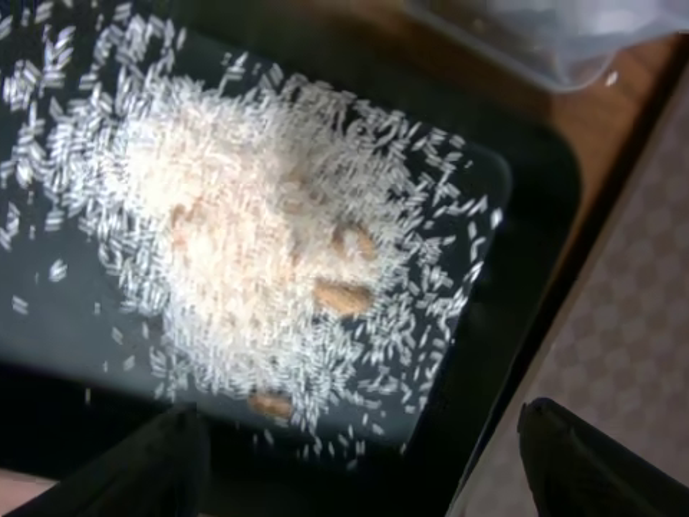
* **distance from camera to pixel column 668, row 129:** 208 millimetres
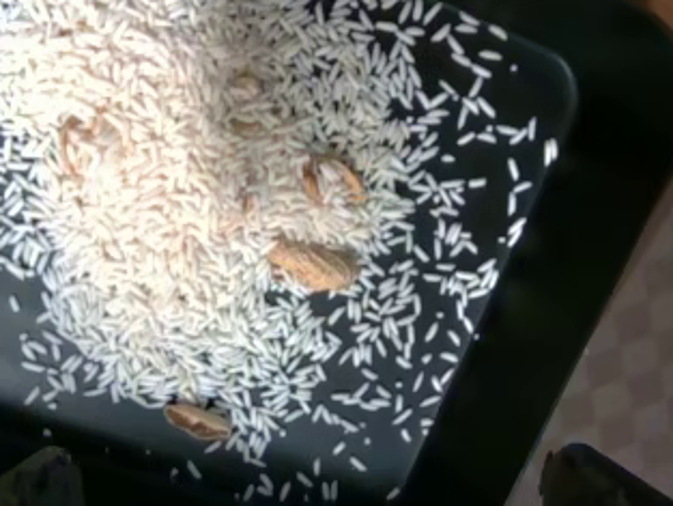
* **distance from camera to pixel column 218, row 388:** 214 millimetres
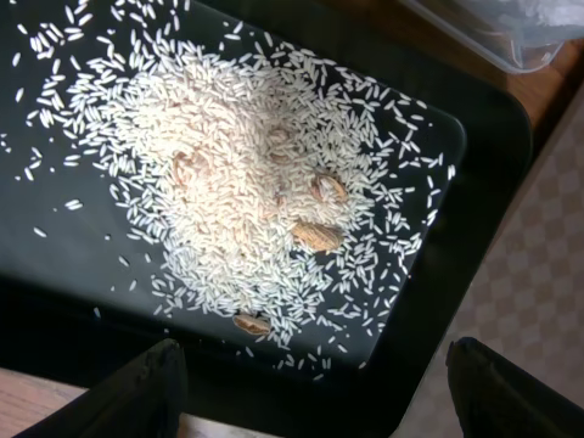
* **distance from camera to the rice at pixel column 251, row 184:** 196 millimetres
